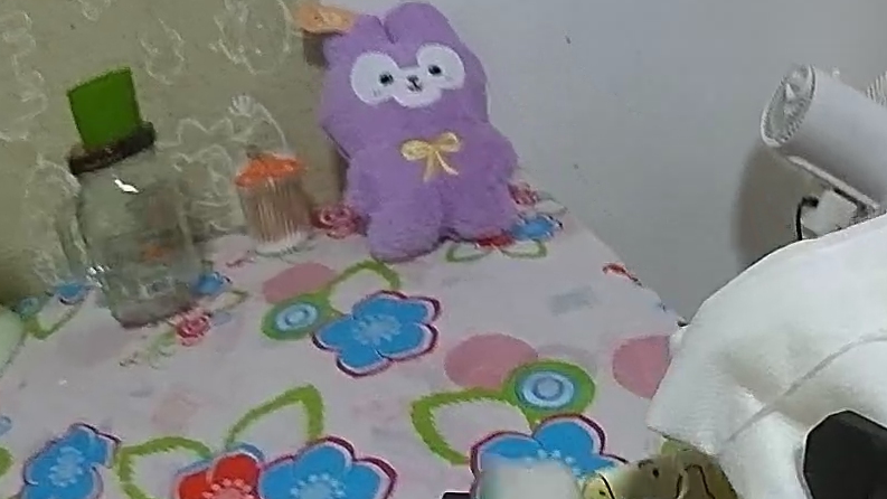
To reach the green lid, the small jar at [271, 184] would have to move horizontally in the image, toward the left.
Since the green lid won't move, the purple plush bunny must go to the left in the image to meet it.
In image terms, the vertical direction the purple plush bunny must move to reach the small jar is down.
Looking at the image, the green lid is positioned relative to the small jar in this vertical direction: up.
